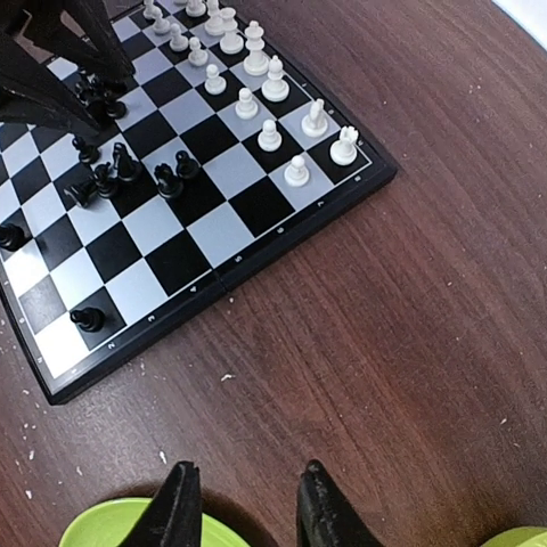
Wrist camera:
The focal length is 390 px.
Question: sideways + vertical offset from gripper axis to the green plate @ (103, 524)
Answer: left by 94 mm and down by 152 mm

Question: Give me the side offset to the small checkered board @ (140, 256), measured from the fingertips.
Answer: left by 67 mm

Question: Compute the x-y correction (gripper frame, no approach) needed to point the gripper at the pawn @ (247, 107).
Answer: right by 2 mm and up by 89 mm

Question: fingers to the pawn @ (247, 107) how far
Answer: 230 mm

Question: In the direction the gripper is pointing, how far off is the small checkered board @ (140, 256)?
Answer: 162 mm

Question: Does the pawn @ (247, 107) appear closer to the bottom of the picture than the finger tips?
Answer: no

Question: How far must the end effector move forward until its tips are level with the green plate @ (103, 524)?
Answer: 60 mm

